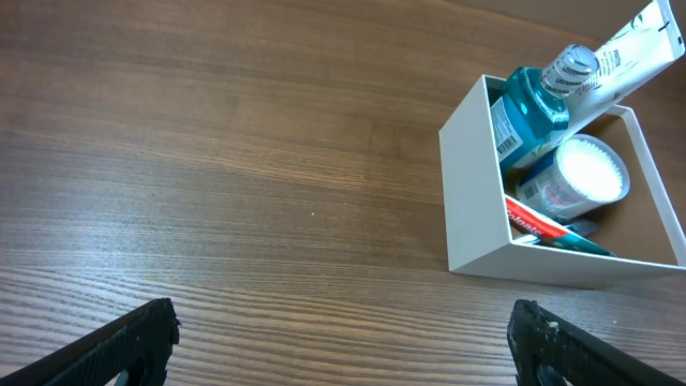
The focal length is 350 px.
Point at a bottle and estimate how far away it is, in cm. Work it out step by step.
Position in the image: (530, 113)
Opposite edges: (504, 89), (568, 122)
Span in the image = sqrt((568 - 504)**2 + (122 - 89)**2) = 72 px
True span ~ 6.9 cm
Distance = focal length * true span / span in the image = 350 * 6.9 / 72 = 33.5 cm
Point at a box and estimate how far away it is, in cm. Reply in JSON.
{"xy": [639, 232], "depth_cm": 35.0}
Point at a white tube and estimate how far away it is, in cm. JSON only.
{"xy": [641, 49], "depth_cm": 27.2}
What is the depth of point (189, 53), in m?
0.419
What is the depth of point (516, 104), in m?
0.334
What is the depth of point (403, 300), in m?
0.341
